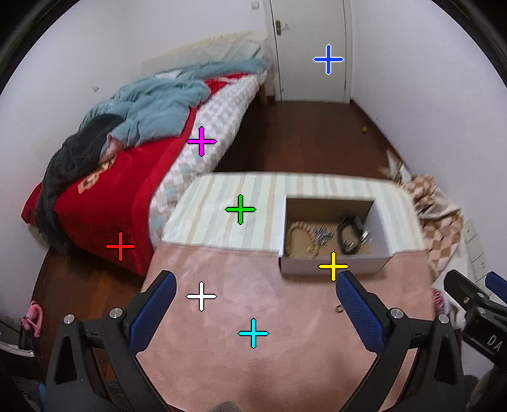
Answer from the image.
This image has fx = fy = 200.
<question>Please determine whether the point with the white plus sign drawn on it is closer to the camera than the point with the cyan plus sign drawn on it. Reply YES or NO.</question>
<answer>NO</answer>
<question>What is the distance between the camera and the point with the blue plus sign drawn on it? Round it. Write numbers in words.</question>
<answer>One hundred fifty-five centimetres</answer>
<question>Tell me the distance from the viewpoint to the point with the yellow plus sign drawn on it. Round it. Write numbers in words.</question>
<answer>Twenty-eight centimetres</answer>
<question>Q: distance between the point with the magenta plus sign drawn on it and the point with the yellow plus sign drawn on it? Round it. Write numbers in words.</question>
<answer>Fifty-seven centimetres</answer>
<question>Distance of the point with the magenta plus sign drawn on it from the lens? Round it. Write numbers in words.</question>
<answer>Sixty-three centimetres</answer>
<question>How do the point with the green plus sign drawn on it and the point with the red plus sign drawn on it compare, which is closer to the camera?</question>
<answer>The point with the green plus sign drawn on it</answer>
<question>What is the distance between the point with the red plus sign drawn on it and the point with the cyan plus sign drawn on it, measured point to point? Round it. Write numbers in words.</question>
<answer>Forty-nine centimetres</answer>
